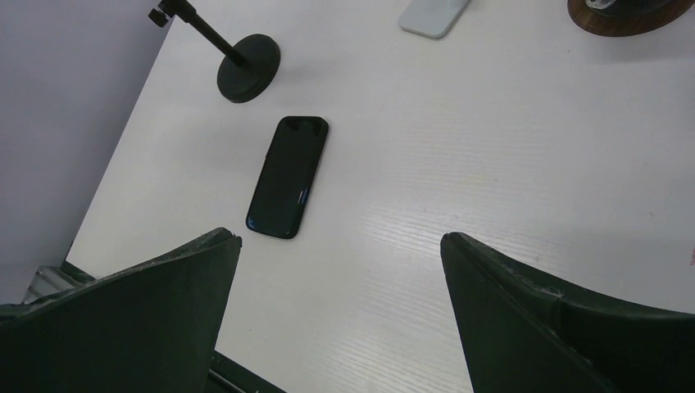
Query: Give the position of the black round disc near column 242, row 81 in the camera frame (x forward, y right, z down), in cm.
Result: 51.2, -14.9, -16.5
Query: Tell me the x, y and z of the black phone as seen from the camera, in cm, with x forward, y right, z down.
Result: 41.8, -7.3, -0.8
